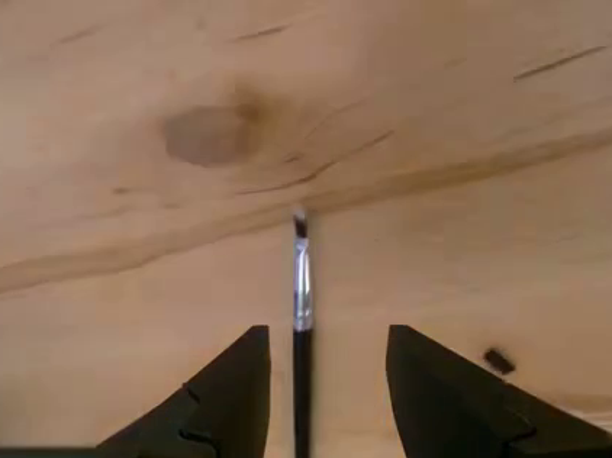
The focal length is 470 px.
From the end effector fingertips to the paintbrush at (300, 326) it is 1.6 inches.
